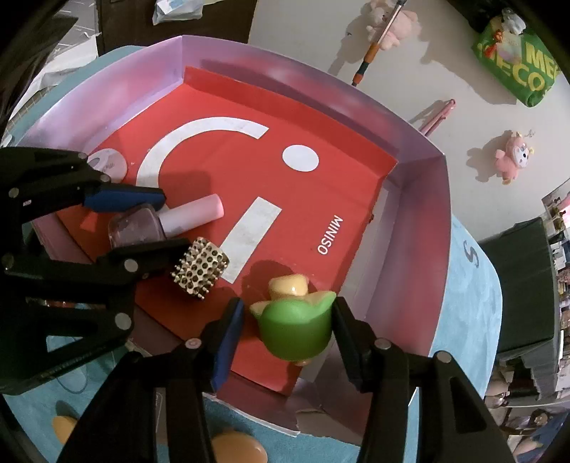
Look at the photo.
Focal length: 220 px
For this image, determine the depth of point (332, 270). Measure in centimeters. 15.1 centimeters
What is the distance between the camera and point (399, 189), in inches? 7.8 inches
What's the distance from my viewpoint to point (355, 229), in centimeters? 16.7 centimeters
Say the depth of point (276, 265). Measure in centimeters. 14.4 centimeters
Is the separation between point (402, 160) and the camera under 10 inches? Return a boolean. True
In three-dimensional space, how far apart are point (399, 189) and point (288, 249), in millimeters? 140 millimeters
